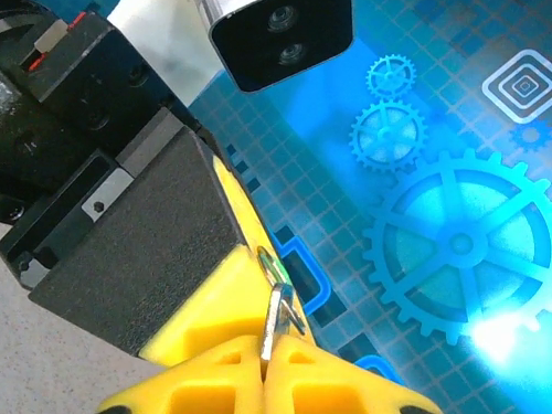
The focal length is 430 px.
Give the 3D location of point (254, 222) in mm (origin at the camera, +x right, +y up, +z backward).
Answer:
(-7, -5, -134)

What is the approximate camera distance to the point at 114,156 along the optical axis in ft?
0.398

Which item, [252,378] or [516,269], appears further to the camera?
[516,269]

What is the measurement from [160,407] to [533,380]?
2.213ft

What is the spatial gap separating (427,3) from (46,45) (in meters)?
0.769

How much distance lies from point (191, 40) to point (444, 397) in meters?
0.651

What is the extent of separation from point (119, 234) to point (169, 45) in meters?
0.063

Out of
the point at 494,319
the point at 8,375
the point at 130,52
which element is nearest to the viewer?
the point at 130,52

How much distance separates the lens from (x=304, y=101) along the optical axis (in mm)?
787

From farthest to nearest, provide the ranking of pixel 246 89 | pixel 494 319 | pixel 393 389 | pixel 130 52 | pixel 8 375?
pixel 494 319, pixel 8 375, pixel 246 89, pixel 130 52, pixel 393 389

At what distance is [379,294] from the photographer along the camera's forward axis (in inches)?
27.10

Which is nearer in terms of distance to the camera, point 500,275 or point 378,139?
point 500,275

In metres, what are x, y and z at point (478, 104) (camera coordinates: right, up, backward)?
(0.314, 0.160, -0.681)

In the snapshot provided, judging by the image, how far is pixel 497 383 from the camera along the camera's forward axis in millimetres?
611

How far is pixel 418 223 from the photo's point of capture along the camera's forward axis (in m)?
0.685

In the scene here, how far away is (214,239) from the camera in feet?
0.330

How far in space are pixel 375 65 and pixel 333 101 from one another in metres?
0.092

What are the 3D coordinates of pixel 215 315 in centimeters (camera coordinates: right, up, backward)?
(-1.4, -2.5, -9.9)

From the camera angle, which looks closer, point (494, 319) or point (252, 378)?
point (252, 378)

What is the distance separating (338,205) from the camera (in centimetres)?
73.4

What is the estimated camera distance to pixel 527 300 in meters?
0.615

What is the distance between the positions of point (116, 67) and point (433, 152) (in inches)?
25.95

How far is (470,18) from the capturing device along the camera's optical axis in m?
0.705
